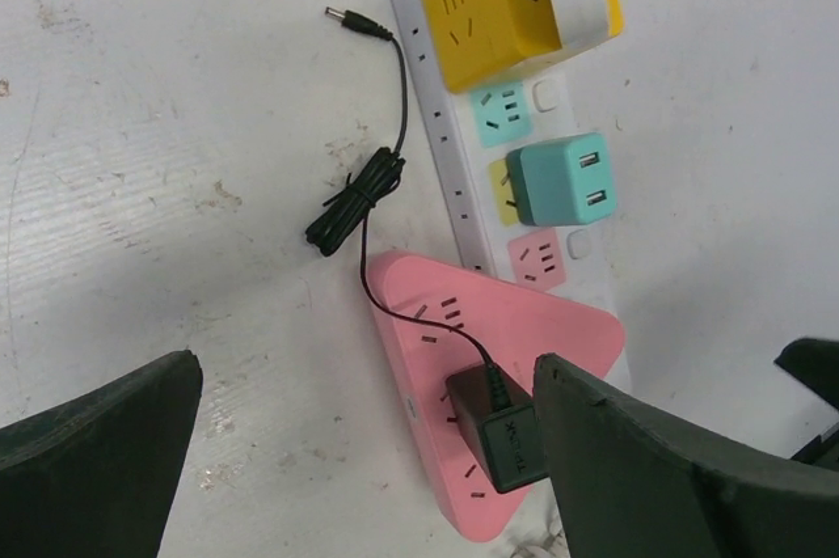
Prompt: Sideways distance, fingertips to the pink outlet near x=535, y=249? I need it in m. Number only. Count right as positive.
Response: 0.086

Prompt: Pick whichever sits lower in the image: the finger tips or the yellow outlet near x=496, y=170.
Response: the finger tips

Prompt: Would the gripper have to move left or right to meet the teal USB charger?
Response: right

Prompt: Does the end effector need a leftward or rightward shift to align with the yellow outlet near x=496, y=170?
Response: right

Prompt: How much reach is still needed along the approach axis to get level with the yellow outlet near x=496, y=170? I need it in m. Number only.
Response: 0.157

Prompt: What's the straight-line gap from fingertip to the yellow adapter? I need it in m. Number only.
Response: 0.157

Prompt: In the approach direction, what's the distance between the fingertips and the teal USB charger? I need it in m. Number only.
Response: 0.129

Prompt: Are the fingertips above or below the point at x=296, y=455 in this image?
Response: above

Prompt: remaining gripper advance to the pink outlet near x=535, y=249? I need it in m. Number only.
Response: 0.136

